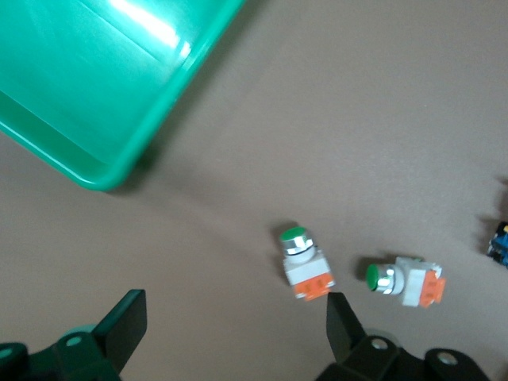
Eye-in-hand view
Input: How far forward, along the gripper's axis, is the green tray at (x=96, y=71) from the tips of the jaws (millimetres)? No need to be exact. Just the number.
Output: 121
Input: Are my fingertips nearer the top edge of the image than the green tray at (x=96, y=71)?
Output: no
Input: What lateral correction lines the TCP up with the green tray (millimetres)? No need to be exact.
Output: left: 132
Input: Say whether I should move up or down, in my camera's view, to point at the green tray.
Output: up
